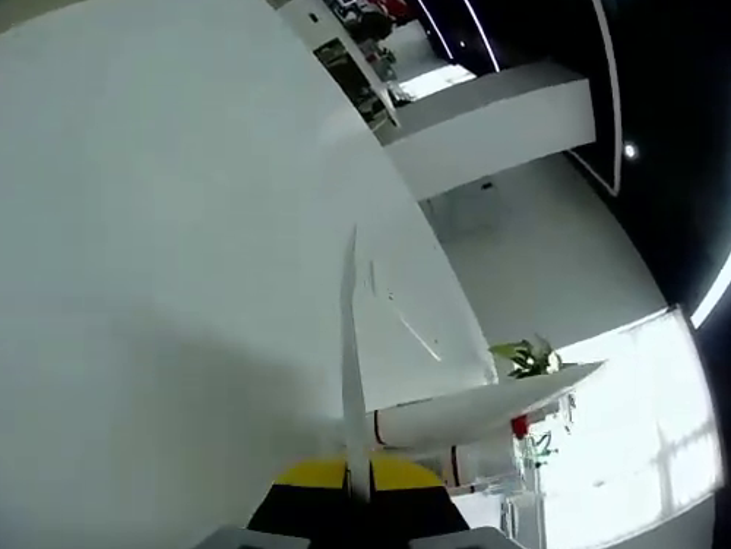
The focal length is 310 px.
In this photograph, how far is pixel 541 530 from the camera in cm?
134.6

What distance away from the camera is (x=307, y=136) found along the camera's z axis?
1.224ft

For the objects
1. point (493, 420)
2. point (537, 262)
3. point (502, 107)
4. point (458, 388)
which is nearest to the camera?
point (493, 420)

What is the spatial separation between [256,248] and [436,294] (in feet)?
1.86

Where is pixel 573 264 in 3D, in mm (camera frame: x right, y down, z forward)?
(1913, -153, 2381)

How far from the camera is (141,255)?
12.3 cm

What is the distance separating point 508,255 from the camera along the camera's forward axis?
2.77 m

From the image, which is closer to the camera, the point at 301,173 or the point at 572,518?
the point at 301,173

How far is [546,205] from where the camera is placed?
2.83 metres

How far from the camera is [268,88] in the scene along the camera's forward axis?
0.32 meters

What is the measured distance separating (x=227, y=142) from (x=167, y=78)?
8.2 centimetres

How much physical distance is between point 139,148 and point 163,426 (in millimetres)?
154

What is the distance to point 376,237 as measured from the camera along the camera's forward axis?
0.45 meters

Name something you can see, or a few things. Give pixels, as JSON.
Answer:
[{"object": "thin flat packet", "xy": [351, 366]}]

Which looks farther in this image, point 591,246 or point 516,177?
point 516,177

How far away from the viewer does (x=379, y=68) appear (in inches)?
106.77

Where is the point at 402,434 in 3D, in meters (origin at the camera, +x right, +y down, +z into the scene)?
(0.024, 0.099, 0.174)

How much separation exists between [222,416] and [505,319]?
2.69 metres
